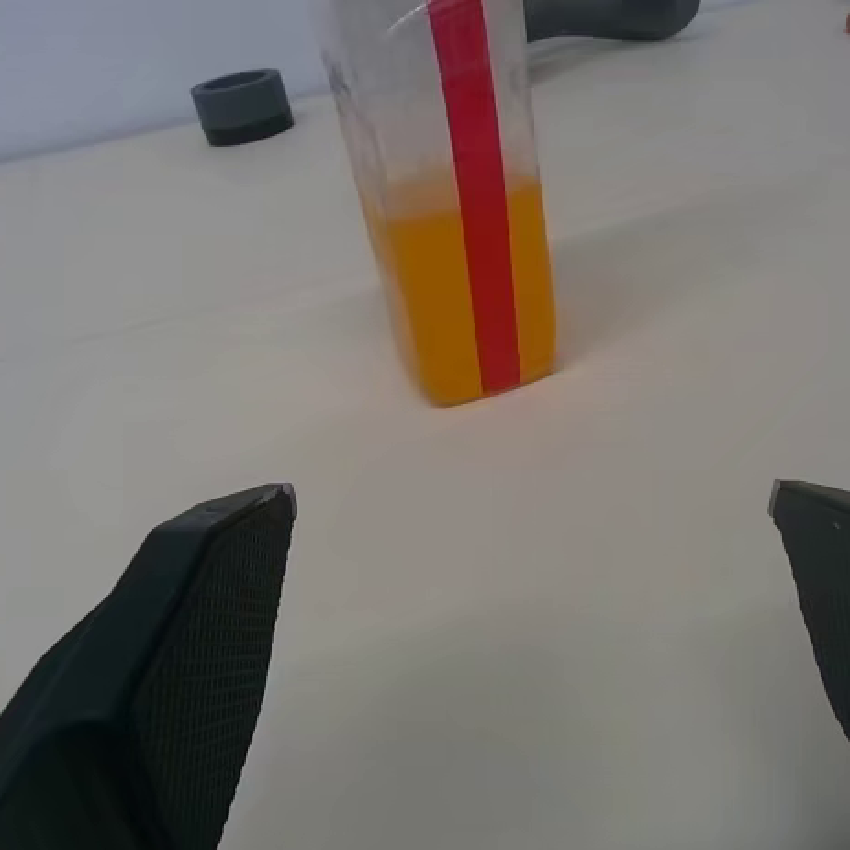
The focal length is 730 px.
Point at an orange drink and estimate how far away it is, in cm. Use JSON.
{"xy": [439, 303], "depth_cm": 18.8}
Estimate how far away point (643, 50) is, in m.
0.488
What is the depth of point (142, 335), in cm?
26.4
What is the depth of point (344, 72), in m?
0.161
